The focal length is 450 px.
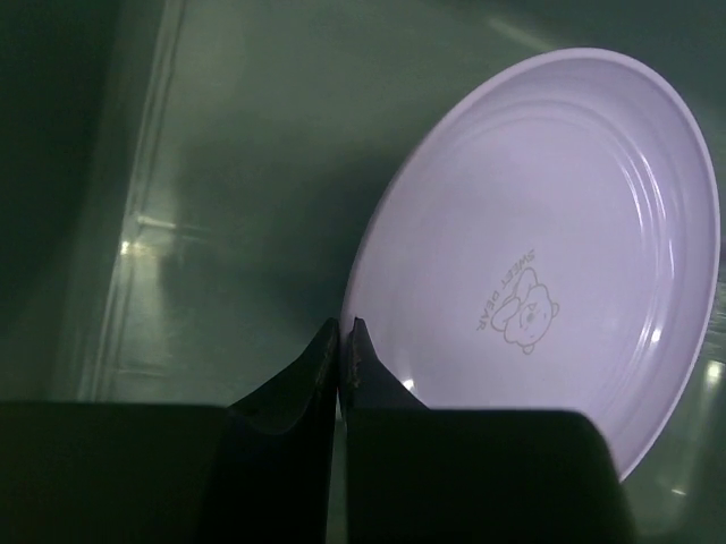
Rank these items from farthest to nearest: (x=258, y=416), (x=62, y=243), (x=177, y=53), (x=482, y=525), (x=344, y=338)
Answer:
(x=177, y=53), (x=62, y=243), (x=344, y=338), (x=258, y=416), (x=482, y=525)

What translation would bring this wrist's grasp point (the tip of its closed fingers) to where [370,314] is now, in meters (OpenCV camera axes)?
(0.009, -0.003, 0.005)

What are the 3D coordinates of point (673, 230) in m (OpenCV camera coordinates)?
(0.139, -0.020, 0.197)

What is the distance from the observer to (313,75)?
216 mm

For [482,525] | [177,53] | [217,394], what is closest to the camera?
[482,525]

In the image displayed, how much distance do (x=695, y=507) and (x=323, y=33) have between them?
434mm

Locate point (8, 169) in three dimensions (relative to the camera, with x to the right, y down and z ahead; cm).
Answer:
(-12.1, -3.7, 15.1)

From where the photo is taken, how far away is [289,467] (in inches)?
2.03

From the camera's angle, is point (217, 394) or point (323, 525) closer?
point (323, 525)

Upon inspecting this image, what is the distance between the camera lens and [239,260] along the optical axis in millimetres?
214

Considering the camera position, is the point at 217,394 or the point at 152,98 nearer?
the point at 152,98

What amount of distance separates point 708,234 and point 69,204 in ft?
0.90

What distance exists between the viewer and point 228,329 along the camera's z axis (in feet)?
0.71

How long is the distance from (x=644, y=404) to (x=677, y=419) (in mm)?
172

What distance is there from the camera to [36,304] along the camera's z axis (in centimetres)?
16.6

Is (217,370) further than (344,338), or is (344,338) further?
(217,370)

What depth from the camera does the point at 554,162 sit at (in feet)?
0.54

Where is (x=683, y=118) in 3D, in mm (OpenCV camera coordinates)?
(122, -60, 167)

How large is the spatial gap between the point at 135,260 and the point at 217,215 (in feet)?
0.13

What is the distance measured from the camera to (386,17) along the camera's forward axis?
0.23 metres

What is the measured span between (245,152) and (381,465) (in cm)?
20.0

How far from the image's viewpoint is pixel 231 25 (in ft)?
0.66

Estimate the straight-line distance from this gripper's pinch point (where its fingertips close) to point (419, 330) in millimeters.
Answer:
34

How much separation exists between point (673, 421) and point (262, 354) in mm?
324

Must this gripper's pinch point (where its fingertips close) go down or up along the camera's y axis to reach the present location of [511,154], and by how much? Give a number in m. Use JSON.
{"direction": "up", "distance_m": 0.060}

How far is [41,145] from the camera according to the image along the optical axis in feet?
0.54

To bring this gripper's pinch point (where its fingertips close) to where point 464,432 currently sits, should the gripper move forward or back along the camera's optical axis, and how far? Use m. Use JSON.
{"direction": "back", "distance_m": 0.116}
